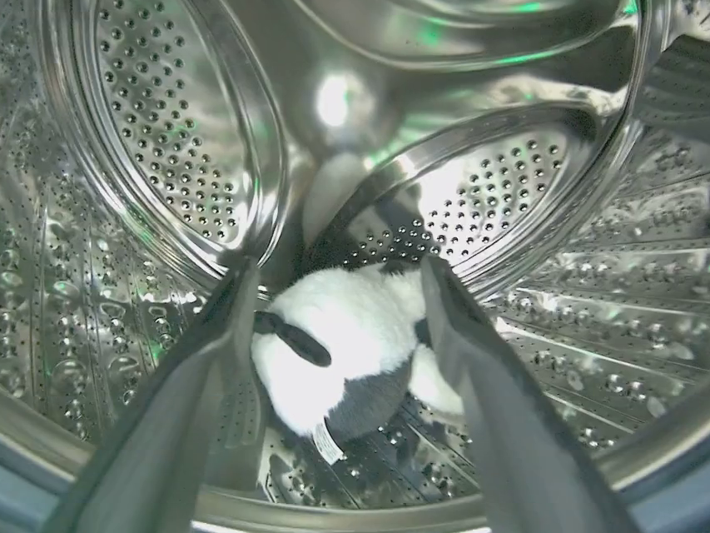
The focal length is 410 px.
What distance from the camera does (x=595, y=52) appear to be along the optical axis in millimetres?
343

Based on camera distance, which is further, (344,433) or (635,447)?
(344,433)

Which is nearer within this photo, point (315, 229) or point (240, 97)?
point (240, 97)

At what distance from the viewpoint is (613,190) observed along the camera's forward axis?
38.4 centimetres

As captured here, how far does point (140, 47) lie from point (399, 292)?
0.326 m

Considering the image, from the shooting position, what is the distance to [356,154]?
40.6cm

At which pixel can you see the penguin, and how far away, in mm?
[336, 324], 334 mm

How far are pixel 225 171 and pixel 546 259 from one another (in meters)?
0.351

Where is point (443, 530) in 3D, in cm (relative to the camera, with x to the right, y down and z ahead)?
(4.5, 13.7, 21.7)

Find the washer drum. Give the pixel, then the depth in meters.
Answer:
[153, 124], 0.383 meters

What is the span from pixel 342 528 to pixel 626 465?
5.86 inches

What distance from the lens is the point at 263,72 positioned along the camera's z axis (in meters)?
0.360

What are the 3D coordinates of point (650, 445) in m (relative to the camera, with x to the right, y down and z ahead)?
(0.121, 0.074, 0.169)

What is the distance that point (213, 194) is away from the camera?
43.1 cm

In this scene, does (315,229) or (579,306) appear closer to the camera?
(579,306)

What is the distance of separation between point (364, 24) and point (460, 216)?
0.222 meters

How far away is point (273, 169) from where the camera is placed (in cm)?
41.9

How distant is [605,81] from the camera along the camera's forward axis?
0.357m

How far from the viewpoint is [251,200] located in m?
0.439
